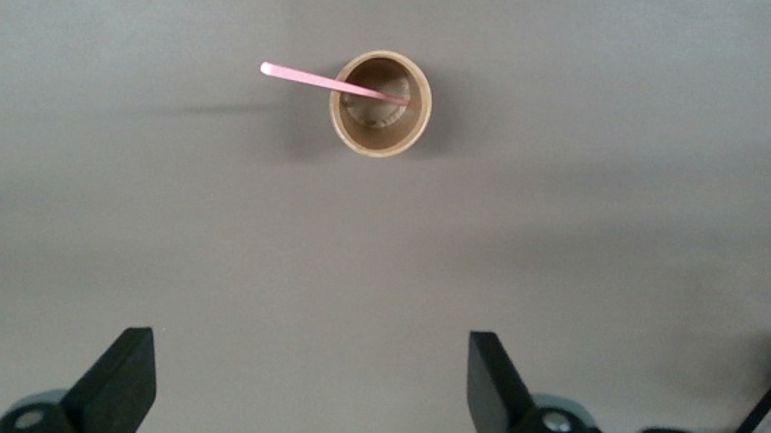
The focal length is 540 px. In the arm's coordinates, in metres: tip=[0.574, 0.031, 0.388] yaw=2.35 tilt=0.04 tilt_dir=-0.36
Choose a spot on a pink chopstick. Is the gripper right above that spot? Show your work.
Pink chopstick: at (334, 84)
Spot straight below the gripper: (350, 156)
Gap right in the image ≈ -0.008 m
Gap up in the image ≈ 0.076 m
Image right, in the arm's axes = (cos(yaw), sin(yaw)) = (cos(2.35), sin(2.35)) = (-0.703, 0.711)
Image up, in the arm's axes = (-sin(yaw), cos(yaw)) = (-0.711, -0.703)
Move = gap right × image right + gap up × image up = -0.008 × (-0.703, 0.711) + 0.076 × (-0.711, -0.703) = (-0.048, -0.059) m
Target = tip + move = (0.574, 0.031) + (-0.048, -0.059) = (0.526, -0.028) m
Distance to move = √((-0.048)² + (-0.059)²) = 0.076 m
Lined up (within 0.02 m)? 0.076 ≥ 0.02, so no
